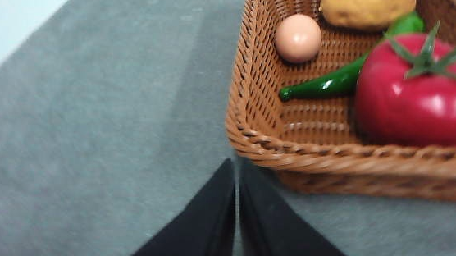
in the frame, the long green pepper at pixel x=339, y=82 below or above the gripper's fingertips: Above.
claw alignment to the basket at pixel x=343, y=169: Right 5.4cm, then down 4.0cm.
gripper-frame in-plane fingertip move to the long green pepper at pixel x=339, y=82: Right 8.1cm, then down 3.7cm.
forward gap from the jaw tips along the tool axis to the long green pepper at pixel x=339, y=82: 17.5cm.
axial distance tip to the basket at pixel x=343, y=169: 5.9cm.
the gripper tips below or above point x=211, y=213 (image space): Above.
